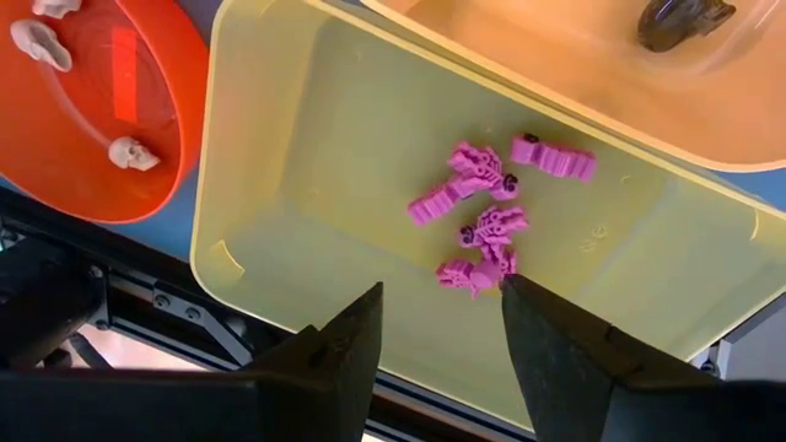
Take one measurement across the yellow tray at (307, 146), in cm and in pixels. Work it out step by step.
Actual size ≈ 18.4 cm
Edge pixels: (206, 117), (723, 335)
Size in the image = sqrt((723 - 206)^2 + (335 - 117)^2) = 561 px
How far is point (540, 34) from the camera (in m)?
0.148
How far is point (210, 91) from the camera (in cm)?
11.9
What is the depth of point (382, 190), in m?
0.203
